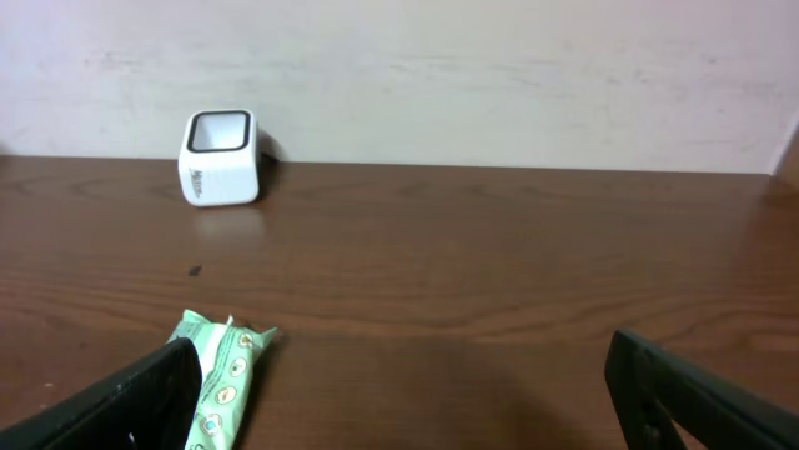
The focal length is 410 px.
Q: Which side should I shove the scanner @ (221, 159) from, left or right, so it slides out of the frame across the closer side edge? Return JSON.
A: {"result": "right"}
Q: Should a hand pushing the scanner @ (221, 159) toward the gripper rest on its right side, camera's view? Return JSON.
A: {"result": "no"}
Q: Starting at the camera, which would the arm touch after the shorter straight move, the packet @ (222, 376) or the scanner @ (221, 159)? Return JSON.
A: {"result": "the packet"}
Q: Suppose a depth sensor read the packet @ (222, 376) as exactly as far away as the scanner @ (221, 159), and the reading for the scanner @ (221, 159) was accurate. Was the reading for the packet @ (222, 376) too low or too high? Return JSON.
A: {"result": "too high"}
